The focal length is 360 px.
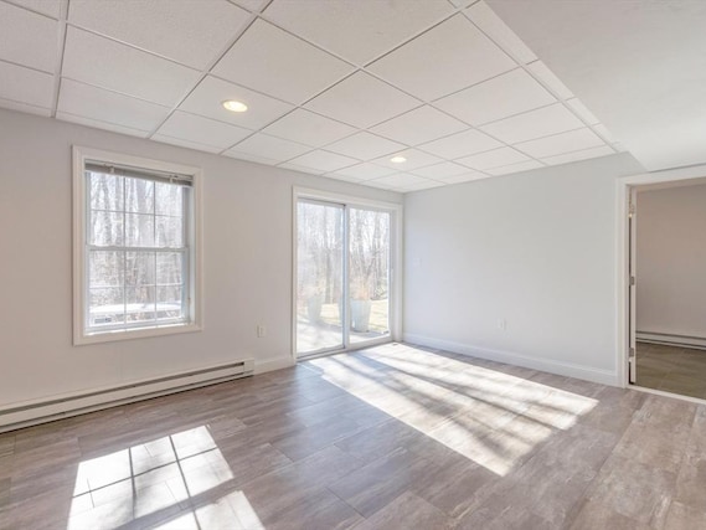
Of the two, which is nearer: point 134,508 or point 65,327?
point 134,508

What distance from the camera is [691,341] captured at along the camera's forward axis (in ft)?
18.5

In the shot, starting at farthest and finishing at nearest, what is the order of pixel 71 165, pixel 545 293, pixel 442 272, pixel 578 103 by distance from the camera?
pixel 442 272
pixel 545 293
pixel 71 165
pixel 578 103

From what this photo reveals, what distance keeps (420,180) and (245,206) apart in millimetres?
2389

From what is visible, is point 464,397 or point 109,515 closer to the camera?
point 109,515

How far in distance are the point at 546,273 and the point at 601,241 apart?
659 mm

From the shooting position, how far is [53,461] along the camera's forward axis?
7.77 ft

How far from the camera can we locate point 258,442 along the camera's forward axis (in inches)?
103

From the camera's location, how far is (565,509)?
6.28 ft

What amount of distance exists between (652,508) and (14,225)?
4.63 metres

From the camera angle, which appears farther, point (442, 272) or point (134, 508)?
point (442, 272)

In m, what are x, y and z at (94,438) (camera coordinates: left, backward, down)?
(1.90, -2.67, 1.28)

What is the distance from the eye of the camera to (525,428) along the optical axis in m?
2.83

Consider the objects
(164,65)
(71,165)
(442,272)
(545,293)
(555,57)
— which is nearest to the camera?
(555,57)

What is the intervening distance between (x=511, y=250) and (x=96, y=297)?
4.58 metres

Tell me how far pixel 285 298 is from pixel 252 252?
71cm

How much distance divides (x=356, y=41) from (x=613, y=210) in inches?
133

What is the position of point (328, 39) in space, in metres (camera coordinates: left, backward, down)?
(0.13, -1.86, -1.16)

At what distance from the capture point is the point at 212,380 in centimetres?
383

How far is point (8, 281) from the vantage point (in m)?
2.80

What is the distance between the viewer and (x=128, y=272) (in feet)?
11.3

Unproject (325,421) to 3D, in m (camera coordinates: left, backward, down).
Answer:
(0.22, -2.95, 1.28)

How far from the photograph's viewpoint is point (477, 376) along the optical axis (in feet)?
13.5
